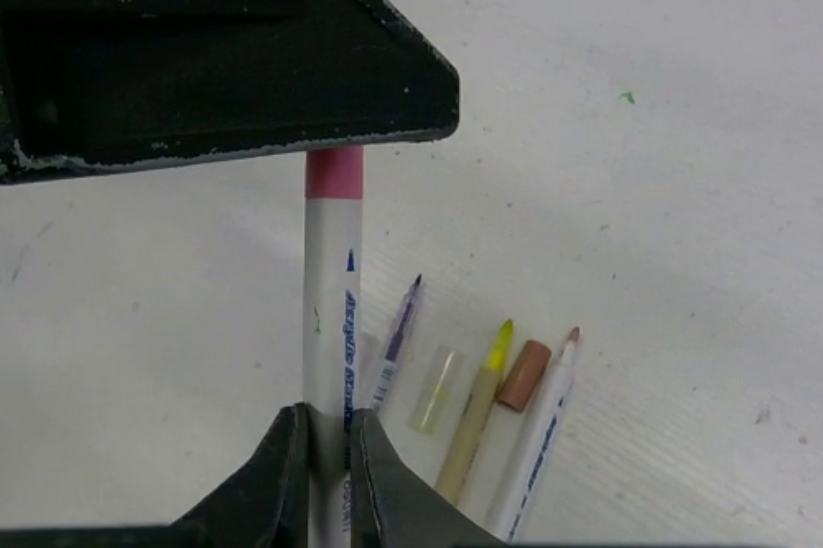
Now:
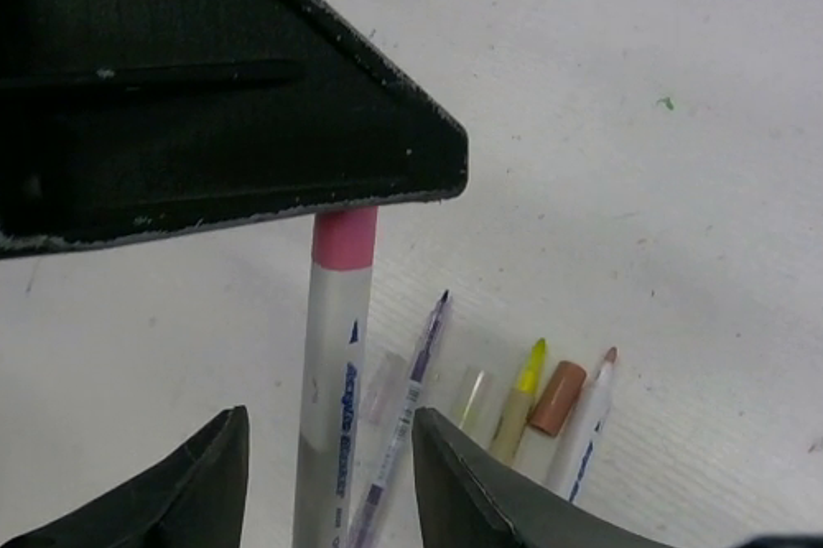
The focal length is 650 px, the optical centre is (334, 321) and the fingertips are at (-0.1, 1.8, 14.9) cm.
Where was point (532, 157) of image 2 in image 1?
[501, 148]
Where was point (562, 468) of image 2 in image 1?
[526, 441]
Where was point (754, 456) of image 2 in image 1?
[706, 428]
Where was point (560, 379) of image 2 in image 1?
[526, 357]
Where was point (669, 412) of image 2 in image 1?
[627, 387]
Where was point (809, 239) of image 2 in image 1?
[758, 225]
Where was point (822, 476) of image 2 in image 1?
[767, 445]
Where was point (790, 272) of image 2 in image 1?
[741, 256]
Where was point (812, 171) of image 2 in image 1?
[762, 162]
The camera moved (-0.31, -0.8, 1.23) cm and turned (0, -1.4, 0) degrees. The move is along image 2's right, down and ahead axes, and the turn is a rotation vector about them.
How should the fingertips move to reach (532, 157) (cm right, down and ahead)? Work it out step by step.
In image 1: (501, 148)
Lens distortion: small
With the camera's turn undone = (501, 148) rotated by (0, 1.4, 0) degrees = (518, 147)
Parallax in x = 518 - 532 = -14 px
Pixels from centre = 518 - 334 = 184 px
Depth = (focal length · move right - pixels from centre · move ahead) / parallax = (650 · (-0.31) - 184 · 1.23) / (-14) = (-201.5 - 226.32) / (-14) = -427.82 / (-14) = 30.6 cm
Right of the camera = (x - centre x) · depth / focal length = (532 - 334) · 30.6 / 650 = 9.3 cm
Down from the camera = (y - centre y) · depth / focal length = (157 - 321) · 30.6 / 650 = -7.7 cm
From the fingertips = (right, down, depth) - fingertips = (9.3, -7.7, 30.6) - (-0.1, 1.8, 14.9) = (9.4, -9.5, 15.7) cm
Would closing now pinch that exact spot? no
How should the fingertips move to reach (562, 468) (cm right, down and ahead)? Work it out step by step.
In image 1: (526, 441)
Lens distortion: small
With the camera's turn undone = (526, 441) rotated by (0, 1.4, 0) degrees = (543, 442)
Parallax in y = 442 - 468 = -26 px
Pixels from centre = 442 - 321 = 121 px
Depth = (focal length · move down - pixels from centre · move ahead) / parallax = (650 · (-0.8) - 121 · 1.23) / (-26) = (-520 - 148.83) / (-26) = -668.83 / (-26) = 25.7 cm
Right of the camera = (x - centre x) · depth / focal length = (562 - 334) · 25.7 / 650 = 9.0 cm
Down from the camera = (y - centre y) · depth / focal length = (468 - 321) · 25.7 / 650 = 5.8 cm
From the fingertips = (right, down, depth) - fingertips = (9.0, 5.8, 25.7) - (-0.1, 1.8, 14.9) = (9.1, 4.0, 10.8) cm
Would closing now pinch that exact spot? no
